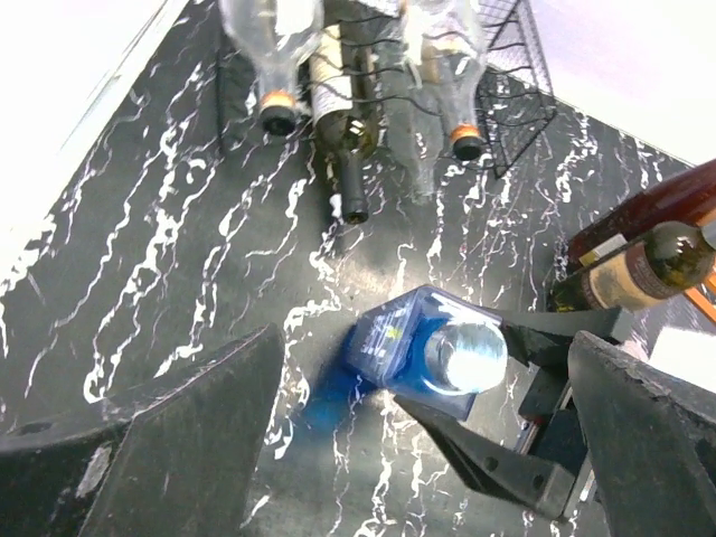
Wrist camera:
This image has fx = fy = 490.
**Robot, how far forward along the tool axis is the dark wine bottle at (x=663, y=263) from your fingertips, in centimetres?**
23.1 cm.

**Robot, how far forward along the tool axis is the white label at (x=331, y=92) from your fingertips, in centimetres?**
40.9 cm.

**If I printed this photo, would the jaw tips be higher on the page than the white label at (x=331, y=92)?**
No.

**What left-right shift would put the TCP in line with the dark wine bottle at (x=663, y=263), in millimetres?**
234 mm to the right.

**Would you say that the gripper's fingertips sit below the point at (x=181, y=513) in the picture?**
No.

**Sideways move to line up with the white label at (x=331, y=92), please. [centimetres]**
10.6 cm to the left.

